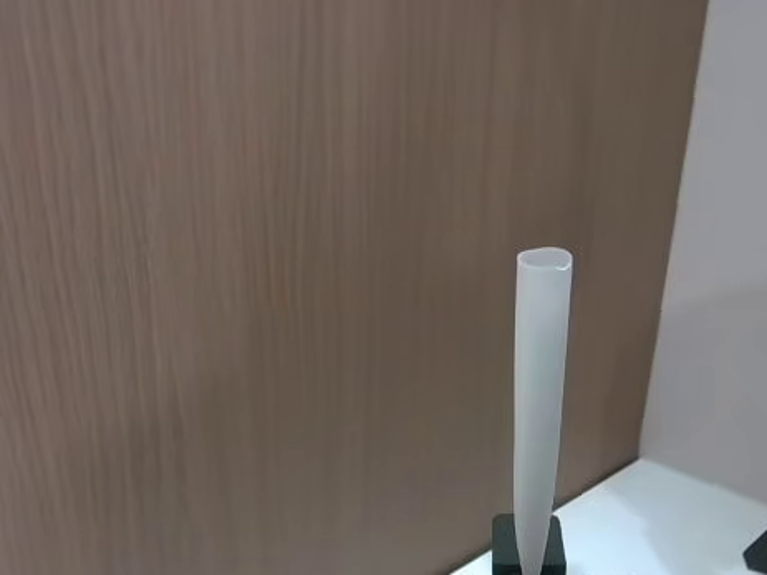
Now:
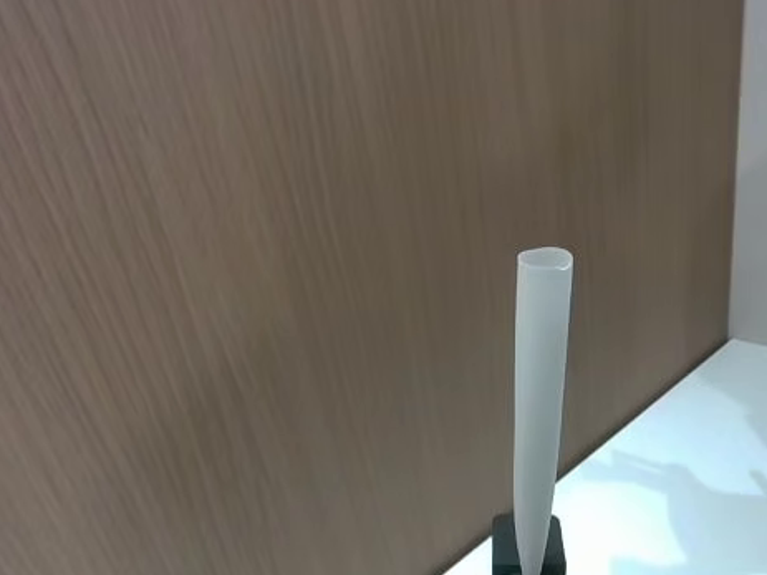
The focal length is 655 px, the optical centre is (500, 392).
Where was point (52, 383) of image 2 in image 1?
[9, 388]
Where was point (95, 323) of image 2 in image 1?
[64, 340]
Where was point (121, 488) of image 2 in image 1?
[47, 500]
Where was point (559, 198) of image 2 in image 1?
[502, 304]
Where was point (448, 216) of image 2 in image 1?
[402, 302]
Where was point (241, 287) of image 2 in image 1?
[205, 332]
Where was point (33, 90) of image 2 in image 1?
[66, 133]
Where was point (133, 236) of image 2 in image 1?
[119, 269]
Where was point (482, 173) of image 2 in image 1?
[438, 271]
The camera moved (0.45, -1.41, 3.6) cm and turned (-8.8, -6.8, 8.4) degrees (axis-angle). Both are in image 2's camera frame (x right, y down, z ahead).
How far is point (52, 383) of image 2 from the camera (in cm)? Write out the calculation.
Same point in image 1: (9, 388)
Lens distortion: small
Without the rotation = (9, 388) rotated by (8.8, 6.8, -8.4) degrees = (116, 353)
Disparity in x = 116 − 52 = 64 px
Pixels from centre = 116 − 500 = -384 px
Depth = (focal length × move right − pixels from centre × move ahead) ÷ disparity = (655 × 0.45 − (-384) × 3.6) ÷ 64 = (294.75 − (-1382.4)) ÷ 64 = 1677.15 ÷ 64 = 26.2 cm
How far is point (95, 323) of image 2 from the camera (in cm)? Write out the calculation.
Same point in image 1: (64, 340)
Lens distortion: small
Without the rotation = (64, 340) rotated by (8.8, 6.8, -8.4) degrees = (153, 300)
Disparity in x = 153 − 95 = 58 px
Pixels from centre = 153 − 500 = -347 px
Depth = (focal length × move right − pixels from centre × move ahead) ÷ disparity = (655 × 0.45 − (-347) × 3.6) ÷ 58 = (294.75 − (-1249.2)) ÷ 58 = 1543.95 ÷ 58 = 26.6 cm
